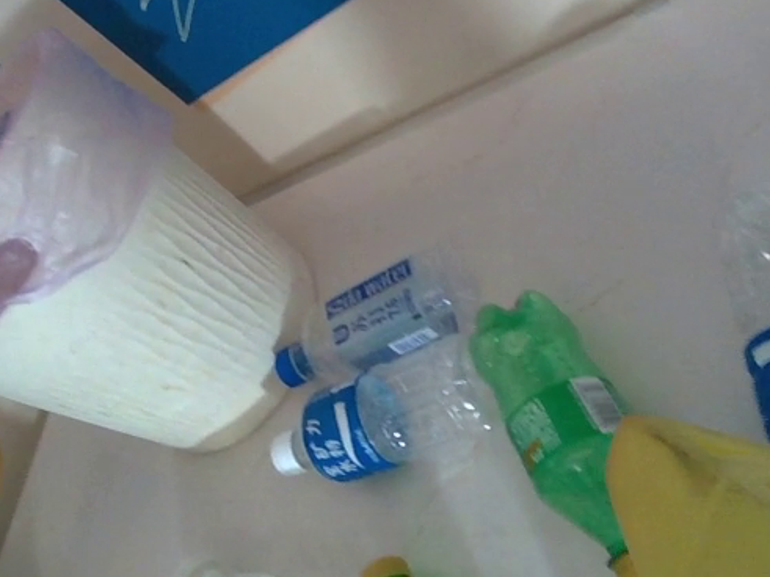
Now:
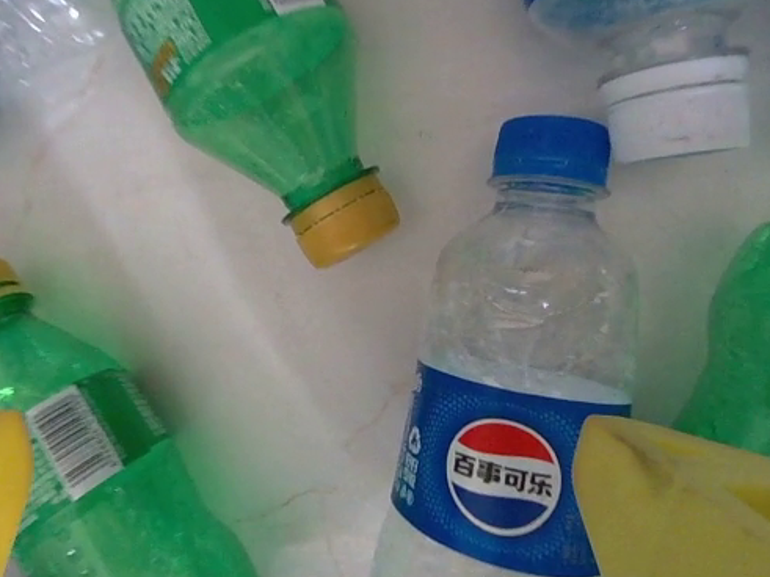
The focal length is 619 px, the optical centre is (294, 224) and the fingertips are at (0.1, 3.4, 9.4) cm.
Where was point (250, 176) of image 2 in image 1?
[584, 530]
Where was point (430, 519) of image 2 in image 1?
out of view
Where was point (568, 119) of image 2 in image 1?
out of view
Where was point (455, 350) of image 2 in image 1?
out of view
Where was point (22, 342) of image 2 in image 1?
out of view
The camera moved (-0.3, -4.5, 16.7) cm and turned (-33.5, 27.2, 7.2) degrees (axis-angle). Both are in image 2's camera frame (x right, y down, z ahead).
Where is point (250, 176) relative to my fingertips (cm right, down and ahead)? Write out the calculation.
Match in image 1: (584, 530)
Lens distortion: too large to triangulate
Depth ≈ 18.3 cm
Right of the camera = (x − centre x) × depth ÷ focal length = (250 − 294) × 18.3 ÷ 619 = -1.3 cm
Down from the camera = (y − centre y) × depth ÷ focal length = (176 − 224) × 18.3 ÷ 619 = -1.4 cm
From the fingertips = (right, down, depth) − fingertips = (-1.3, -1.4, 18.3) − (0.1, 3.4, 9.4) = (-1.4, -4.8, 8.9) cm
Is that point where the fingertips would close? no
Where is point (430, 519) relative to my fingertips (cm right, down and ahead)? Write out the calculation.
Match in image 1: out of view, so can't triangulate
Depth ≈ 15.1 cm
Right of the camera = (x − centre x) × depth ÷ focal length = (430 − 294) × 15.1 ÷ 619 = 3.3 cm
Down from the camera = (y − centre y) × depth ÷ focal length = (519 − 224) × 15.1 ÷ 619 = 7.2 cm
From the fingertips = (right, down, depth) − fingertips = (3.3, 7.2, 15.1) − (0.1, 3.4, 9.4) = (3.2, 3.8, 5.7) cm
Is that point where the fingertips would close? no
